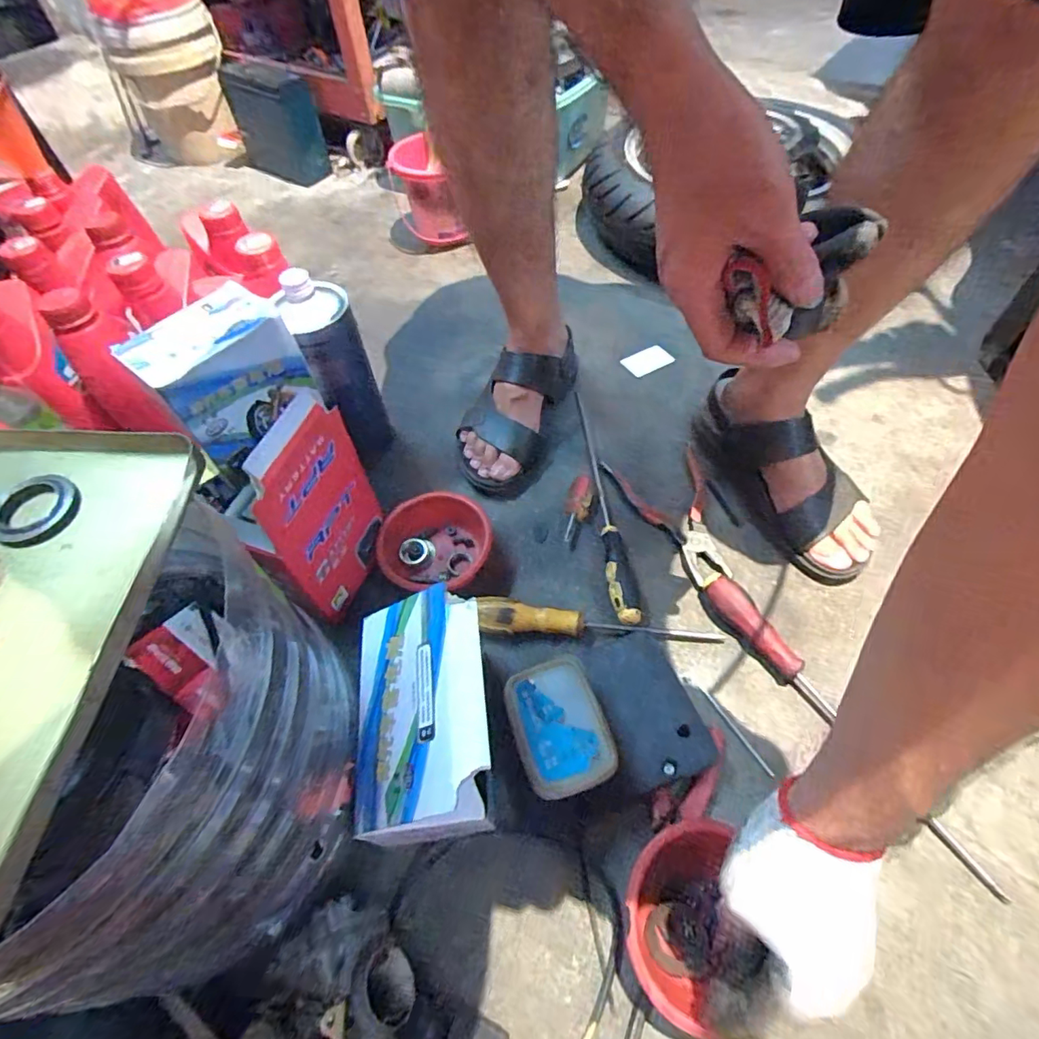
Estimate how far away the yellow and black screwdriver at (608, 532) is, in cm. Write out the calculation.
Edges: (574, 393), (640, 625)
Actual size across the view ≈ 27.7 cm
Apparent size = sqrt((640 - 574)^2 + (625 - 393)^2) = 241 px
Focal length ≈ 530 px
Distance = focal length * actual size / apparent size = 530 * 27.7 / 241 = 60.9 cm
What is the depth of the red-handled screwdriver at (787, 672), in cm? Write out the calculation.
Edges: (722, 577), (1004, 902)
Actual size across the view ≈ 37.5 cm
Apparent size = sqrt((1004 - 722)^2 + (902 - 577)^2) = 430 px
Distance = focal length * actual size / apparent size = 530 * 37.5 / 430 = 46.2 cm
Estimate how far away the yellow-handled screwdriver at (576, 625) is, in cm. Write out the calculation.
Edges: (478, 625), (725, 636)
Actual size across the view ≈ 23.5 cm
Apparent size = sqrt((725 - 478)^2 + (636 - 625)^2) = 247 px
Distance = focal length * actual size / apparent size = 530 * 23.5 / 247 = 50.4 cm
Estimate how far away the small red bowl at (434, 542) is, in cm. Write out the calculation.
Edges: (376, 542), (493, 542)
Actual size across the view ≈ 12.4 cm
Apparent size = 493 - 376 = 117 px
Distance = focal length * actual size / apparent size = 530 * 12.4 / 117 = 56.2 cm
